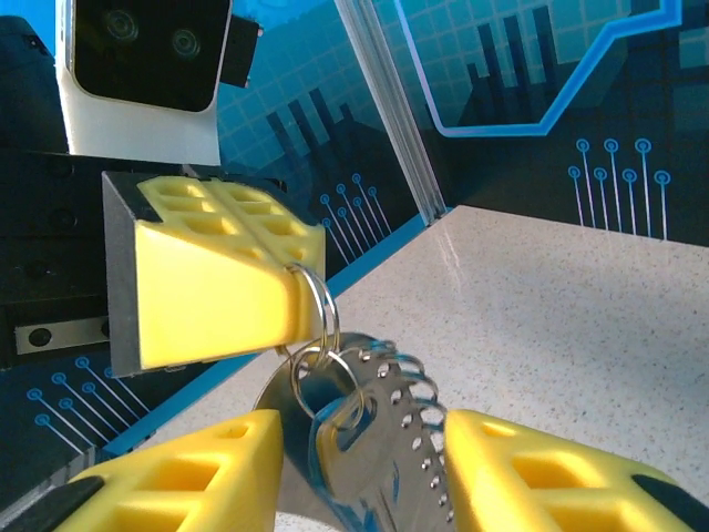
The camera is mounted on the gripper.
- How far is the surface at column 269, row 59 from me, looking through this camera?
A. 19.1 inches
B. 26.7 inches
C. 13.6 inches
D. 37.5 inches
- B. 26.7 inches
- Quick one: depth of the surface at column 79, row 149?
A. 8.0 inches
B. 5.3 inches
- B. 5.3 inches
- Give an estimate of the distance between the surface at column 380, row 135 and the surface at column 79, row 149.
A. 28.2 inches
B. 17.1 inches
- A. 28.2 inches
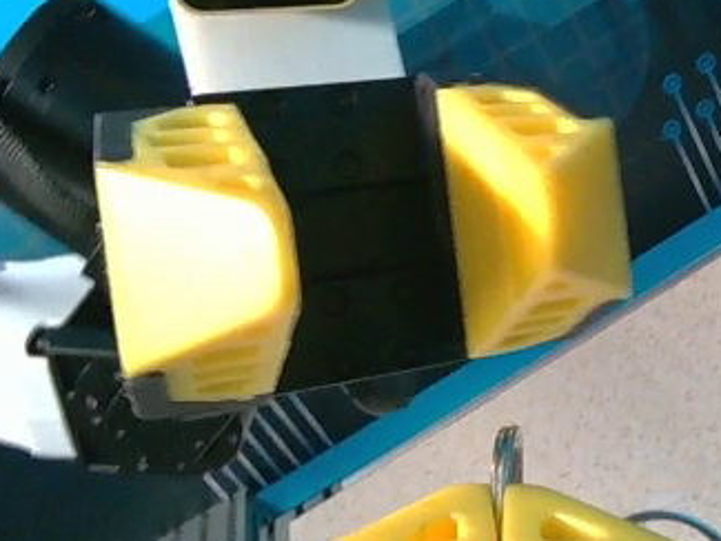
- How far is the surface at column 32, row 41 from me, looking through this camera?
A. 4.9 inches
B. 41.0 inches
C. 10.0 inches
D. 20.2 inches
- C. 10.0 inches
- Quick one: depth of the surface at column 227, row 147?
A. 2.9 inches
B. 5.8 inches
- B. 5.8 inches
- Give an estimate of the distance between the surface at column 471, row 43 and the surface at column 234, row 96.
A. 22.0 inches
B. 13.6 inches
- A. 22.0 inches
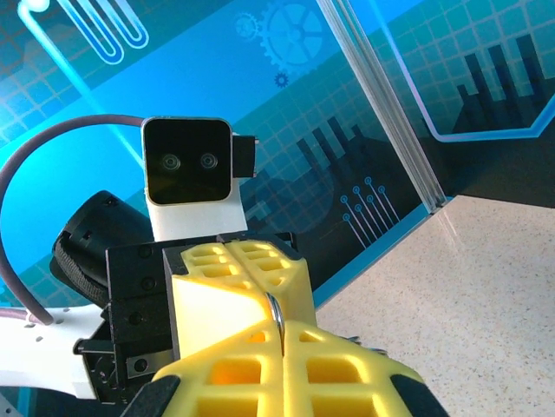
- How far is the surface at column 505, row 202 from me, looking through this camera?
A. 8.5 inches
B. 25.9 inches
C. 4.9 inches
D. 14.8 inches
- B. 25.9 inches
- Quick one: depth of the surface at column 322, row 157?
A. 45.9 inches
B. 70.8 inches
C. 109.2 inches
D. 29.8 inches
- D. 29.8 inches
- Give an estimate of the distance between the surface at column 377, row 43 and the surface at column 505, row 202.
A. 6.5 inches
B. 10.2 inches
C. 16.0 inches
- C. 16.0 inches
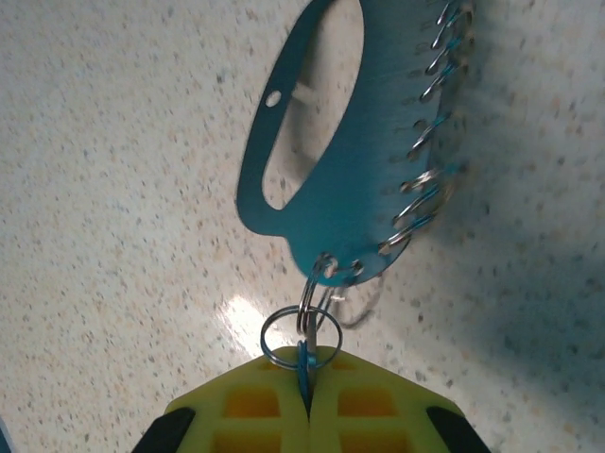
- How far is the surface at column 188, row 401 from me, looking through this camera?
A. 5.6 inches
B. 2.6 inches
- B. 2.6 inches
- Quick one: depth of the surface at column 225, row 276?
A. 3.7 inches
B. 2.0 inches
C. 7.1 inches
- C. 7.1 inches
- Give an estimate of the distance between the surface at column 225, row 276 and the surface at column 140, row 160.
A. 3.6 inches
B. 0.9 inches
C. 2.3 inches
D. 1.4 inches
- A. 3.6 inches
